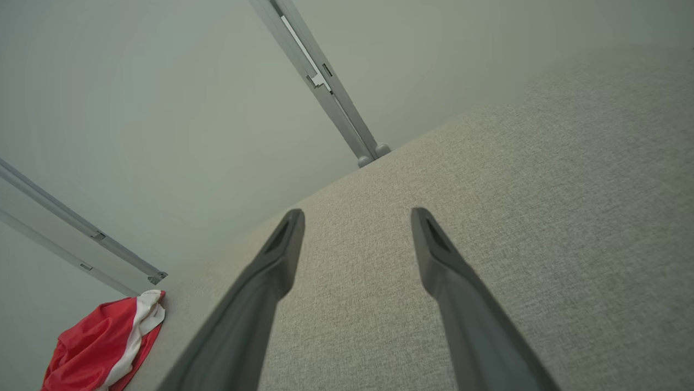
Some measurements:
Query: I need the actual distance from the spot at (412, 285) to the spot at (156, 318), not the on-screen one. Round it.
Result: About 43 cm
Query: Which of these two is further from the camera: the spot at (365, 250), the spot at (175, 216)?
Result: The spot at (175, 216)
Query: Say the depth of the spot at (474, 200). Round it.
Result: About 25 cm
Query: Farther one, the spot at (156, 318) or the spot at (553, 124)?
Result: The spot at (156, 318)
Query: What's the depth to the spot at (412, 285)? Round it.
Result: About 23 cm
